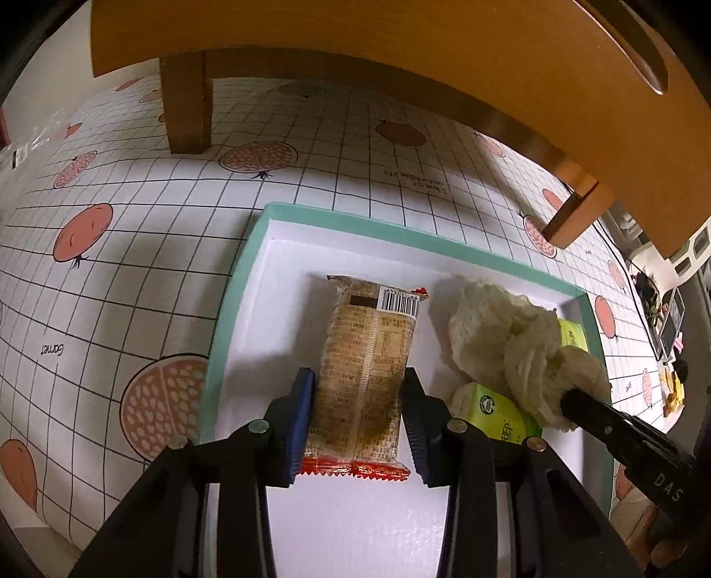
How far from the camera would you say the crumpled cream cloth seen at (497,337) is? 5.3 inches
What's the distance from my viewpoint to the small green tissue pack seen at (489,408)? 4.6 inches
Can you tell me whether point (410,200) or the tan snack packet seen at (368,347) is closer to the camera? The tan snack packet seen at (368,347)
Depth-wise, how much farther is point (536,232) than point (291,271)? 3.9 inches
What is the true 3D distance from the tan snack packet seen at (368,347) to the crumpled cream cloth seen at (497,337)? 3.0 inches
camera to point (149,238) distance pls 5.6 inches
Compute the norm of the vector from point (410,200) to the small green tissue pack seen at (489,408). 6.6 inches
From point (149,238), how far is point (291,271)? 4.1 inches
